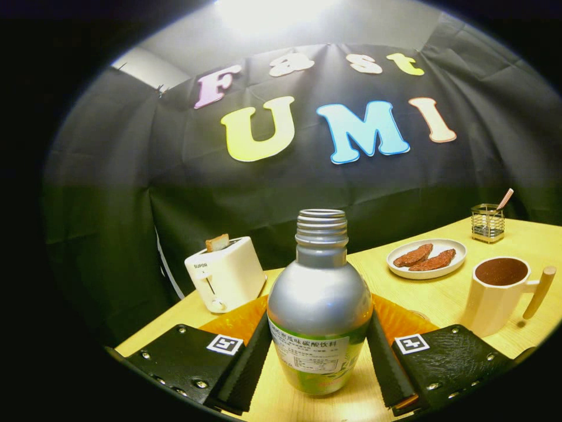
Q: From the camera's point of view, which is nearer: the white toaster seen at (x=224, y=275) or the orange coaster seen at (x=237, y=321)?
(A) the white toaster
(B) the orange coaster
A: (B)
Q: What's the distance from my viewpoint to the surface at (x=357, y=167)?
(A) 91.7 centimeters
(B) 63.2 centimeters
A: (B)
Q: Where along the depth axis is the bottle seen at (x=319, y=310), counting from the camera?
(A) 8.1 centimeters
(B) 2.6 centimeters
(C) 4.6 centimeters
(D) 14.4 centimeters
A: (A)
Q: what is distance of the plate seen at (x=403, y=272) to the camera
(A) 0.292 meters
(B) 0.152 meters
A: (A)
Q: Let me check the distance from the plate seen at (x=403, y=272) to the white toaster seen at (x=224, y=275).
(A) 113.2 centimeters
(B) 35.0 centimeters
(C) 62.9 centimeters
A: (B)
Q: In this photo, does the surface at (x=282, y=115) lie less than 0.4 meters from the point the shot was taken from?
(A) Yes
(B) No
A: (B)
